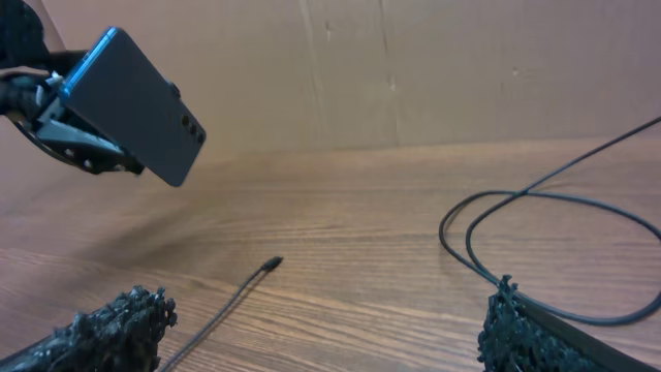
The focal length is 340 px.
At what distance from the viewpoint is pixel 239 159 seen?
771 millimetres

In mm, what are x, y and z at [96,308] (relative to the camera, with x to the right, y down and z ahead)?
(-289, 155, 416)

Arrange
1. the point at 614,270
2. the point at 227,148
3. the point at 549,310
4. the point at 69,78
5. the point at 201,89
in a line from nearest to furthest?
the point at 69,78, the point at 549,310, the point at 614,270, the point at 201,89, the point at 227,148

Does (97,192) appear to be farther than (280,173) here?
Yes

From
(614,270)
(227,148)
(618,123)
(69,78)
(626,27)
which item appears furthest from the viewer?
(227,148)

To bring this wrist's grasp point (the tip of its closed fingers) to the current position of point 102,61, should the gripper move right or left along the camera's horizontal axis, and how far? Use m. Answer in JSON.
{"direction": "left", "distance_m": 0.174}

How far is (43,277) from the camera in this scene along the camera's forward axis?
0.505 meters

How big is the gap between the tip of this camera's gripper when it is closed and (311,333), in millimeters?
242

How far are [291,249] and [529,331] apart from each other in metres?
0.371

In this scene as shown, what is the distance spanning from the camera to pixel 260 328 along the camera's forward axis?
0.331m

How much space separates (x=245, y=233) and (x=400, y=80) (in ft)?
1.201

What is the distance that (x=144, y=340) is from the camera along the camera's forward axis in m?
0.084

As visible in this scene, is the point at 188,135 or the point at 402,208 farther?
the point at 402,208

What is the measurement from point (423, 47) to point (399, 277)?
15.16 inches

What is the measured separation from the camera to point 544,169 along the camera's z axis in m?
0.465

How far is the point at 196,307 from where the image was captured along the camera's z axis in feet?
1.234

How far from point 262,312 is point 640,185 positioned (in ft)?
1.511

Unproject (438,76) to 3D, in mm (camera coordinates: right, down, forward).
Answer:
(185, -180, 559)

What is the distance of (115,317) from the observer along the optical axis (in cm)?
7.3

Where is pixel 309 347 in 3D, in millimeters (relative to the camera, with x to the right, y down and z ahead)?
(-16, 146, 300)

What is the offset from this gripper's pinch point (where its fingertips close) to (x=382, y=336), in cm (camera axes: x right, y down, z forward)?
(4.9, 9.9, 19.9)

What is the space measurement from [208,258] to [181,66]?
494mm

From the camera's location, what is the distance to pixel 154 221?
1.941 ft

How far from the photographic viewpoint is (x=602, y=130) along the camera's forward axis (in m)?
0.509

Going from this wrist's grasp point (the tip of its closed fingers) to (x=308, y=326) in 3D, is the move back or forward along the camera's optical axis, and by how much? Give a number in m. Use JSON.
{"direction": "forward", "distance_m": 0.226}

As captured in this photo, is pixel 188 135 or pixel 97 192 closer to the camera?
pixel 188 135

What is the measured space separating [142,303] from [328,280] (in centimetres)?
29.9
